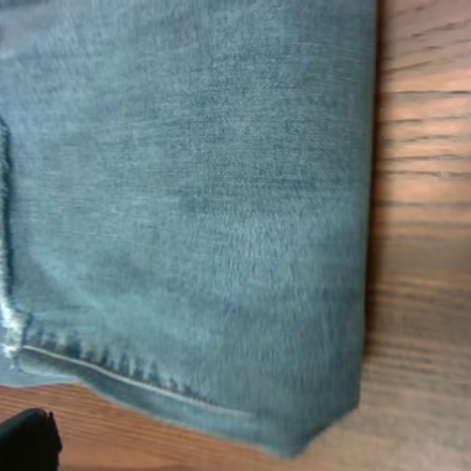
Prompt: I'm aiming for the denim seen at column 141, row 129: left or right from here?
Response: The denim seen at column 141, row 129? left.

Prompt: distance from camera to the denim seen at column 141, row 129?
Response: 18.4 centimetres from the camera.

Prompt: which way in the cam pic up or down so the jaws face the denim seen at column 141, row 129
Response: The answer is up.

